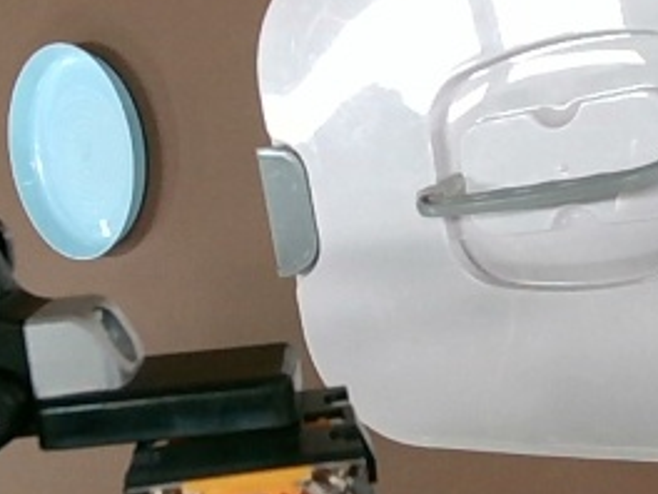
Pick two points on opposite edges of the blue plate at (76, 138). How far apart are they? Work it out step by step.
True span ≈ 18.1 cm
Edges: (51, 46), (103, 252)
Span in pixels = √((103 − 51)² + (252 − 46)²) = 212 px
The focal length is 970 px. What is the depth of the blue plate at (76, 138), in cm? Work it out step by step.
Depth = focal length × true span ÷ span in pixels = 970 × 18.1 ÷ 212 = 82.8 cm
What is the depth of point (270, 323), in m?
0.721
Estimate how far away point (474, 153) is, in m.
0.403
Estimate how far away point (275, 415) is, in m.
0.140
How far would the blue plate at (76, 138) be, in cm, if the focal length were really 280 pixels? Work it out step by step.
Depth = focal length × true span ÷ span in pixels = 280 × 18.1 ÷ 212 = 23.9 cm
